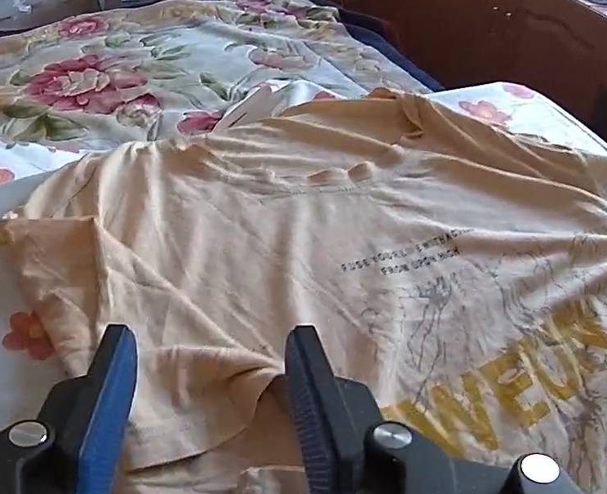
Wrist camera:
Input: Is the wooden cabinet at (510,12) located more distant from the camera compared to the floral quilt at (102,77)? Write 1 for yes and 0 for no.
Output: 1
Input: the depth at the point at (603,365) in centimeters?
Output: 25.3 cm
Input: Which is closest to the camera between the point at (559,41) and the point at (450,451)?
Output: the point at (450,451)
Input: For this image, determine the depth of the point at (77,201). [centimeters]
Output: 29.4 cm
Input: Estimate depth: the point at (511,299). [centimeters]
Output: 28.7 cm
